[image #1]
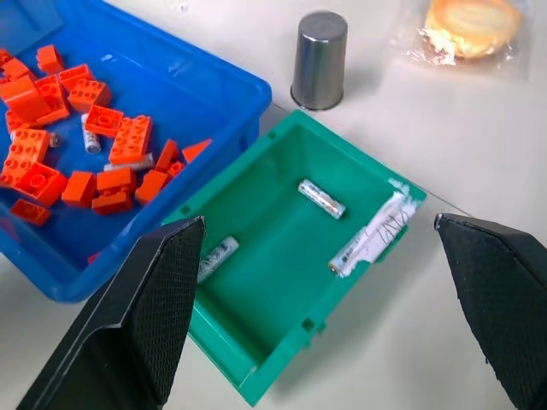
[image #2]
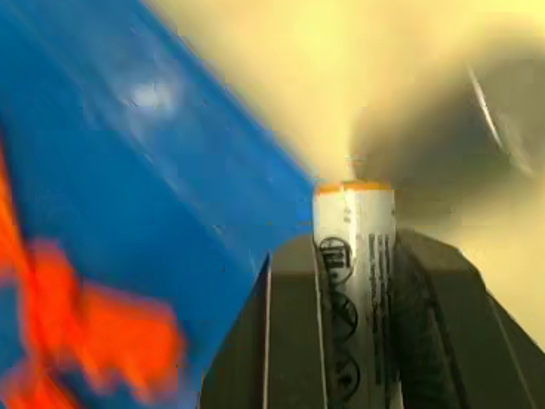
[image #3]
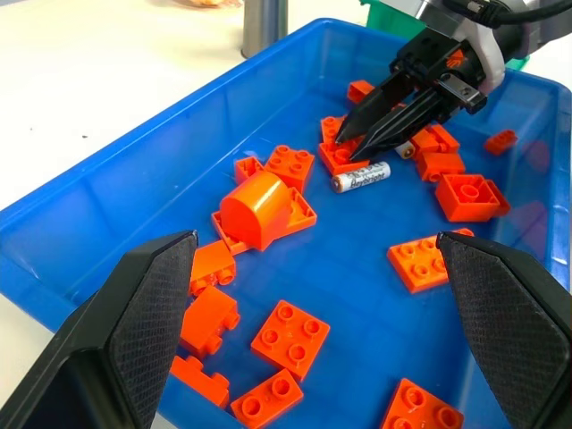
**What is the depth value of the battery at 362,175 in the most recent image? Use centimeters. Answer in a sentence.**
The depth is 26 cm.

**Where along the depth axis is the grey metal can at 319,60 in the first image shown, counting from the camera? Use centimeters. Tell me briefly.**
32 cm, roughly.

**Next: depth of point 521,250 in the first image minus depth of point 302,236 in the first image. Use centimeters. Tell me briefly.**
Around -21 cm, I think.

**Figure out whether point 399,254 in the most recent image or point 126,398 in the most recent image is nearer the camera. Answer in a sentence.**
Point 126,398 in the most recent image is in front.

